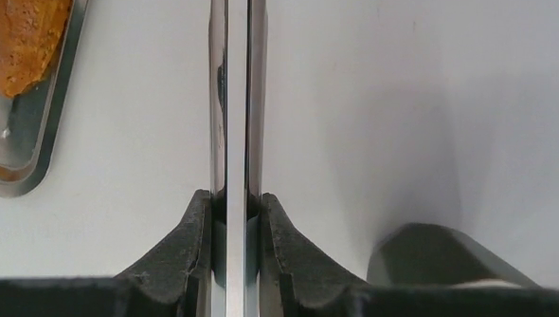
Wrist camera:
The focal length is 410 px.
| depth order the spot at 225,262 vs the spot at 274,82 - farther | The spot at 274,82. |
| the spot at 273,140 depth estimate | 0.287 m. |
| depth at the spot at 485,162 | 0.286 m. |
